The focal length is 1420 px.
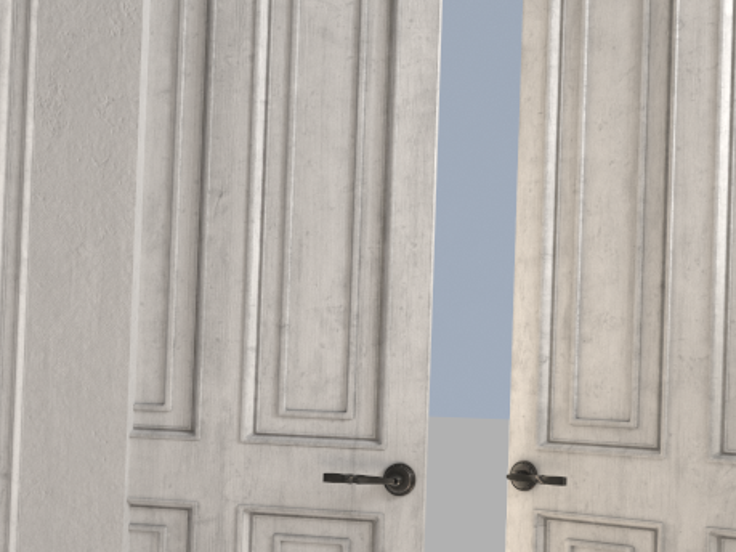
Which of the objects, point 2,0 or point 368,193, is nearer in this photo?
point 368,193

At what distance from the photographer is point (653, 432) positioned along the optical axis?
11.5 feet

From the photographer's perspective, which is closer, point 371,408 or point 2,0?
point 371,408

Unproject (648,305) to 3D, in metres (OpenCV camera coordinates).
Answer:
(0.70, 0.07, 3.54)

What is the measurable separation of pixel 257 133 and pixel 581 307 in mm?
941

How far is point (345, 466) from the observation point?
11.4ft

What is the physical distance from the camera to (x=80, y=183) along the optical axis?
12.2 ft

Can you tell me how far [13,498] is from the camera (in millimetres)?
3697

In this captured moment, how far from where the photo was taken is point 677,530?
3422 mm

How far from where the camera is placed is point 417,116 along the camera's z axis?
3488 mm

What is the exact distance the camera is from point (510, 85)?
4396 cm

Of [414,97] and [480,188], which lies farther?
[480,188]

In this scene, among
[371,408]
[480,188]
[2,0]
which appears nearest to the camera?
[371,408]

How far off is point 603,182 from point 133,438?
137 cm

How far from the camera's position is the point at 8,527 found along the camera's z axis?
145 inches

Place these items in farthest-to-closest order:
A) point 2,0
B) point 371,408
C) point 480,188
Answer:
point 480,188 > point 2,0 > point 371,408

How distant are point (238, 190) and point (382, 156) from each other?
0.38 meters

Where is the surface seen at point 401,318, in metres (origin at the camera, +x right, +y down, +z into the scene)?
(0.08, 0.10, 3.46)

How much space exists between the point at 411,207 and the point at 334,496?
2.40 feet

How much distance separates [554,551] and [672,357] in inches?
24.0

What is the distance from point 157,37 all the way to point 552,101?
104cm

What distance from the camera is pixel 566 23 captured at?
377 cm

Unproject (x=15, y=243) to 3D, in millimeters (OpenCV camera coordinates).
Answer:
(-930, -86, 3759)
